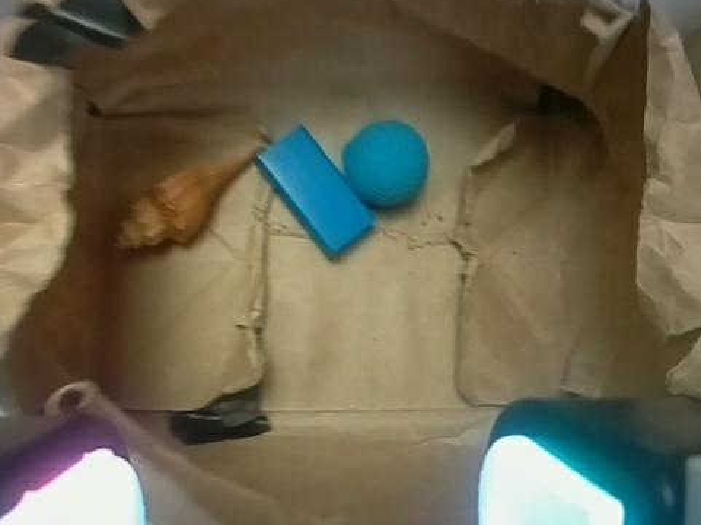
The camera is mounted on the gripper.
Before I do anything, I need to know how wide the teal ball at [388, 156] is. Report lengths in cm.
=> Probably around 3.9 cm.
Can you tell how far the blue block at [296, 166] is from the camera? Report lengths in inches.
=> Around 9.2 in.
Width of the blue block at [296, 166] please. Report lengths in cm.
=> Approximately 3.0 cm.
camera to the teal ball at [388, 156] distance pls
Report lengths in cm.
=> I'd estimate 21.5 cm.
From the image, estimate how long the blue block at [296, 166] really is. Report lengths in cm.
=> Estimated 6.1 cm.
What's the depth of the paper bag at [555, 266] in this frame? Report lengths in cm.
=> Close to 24.2 cm.
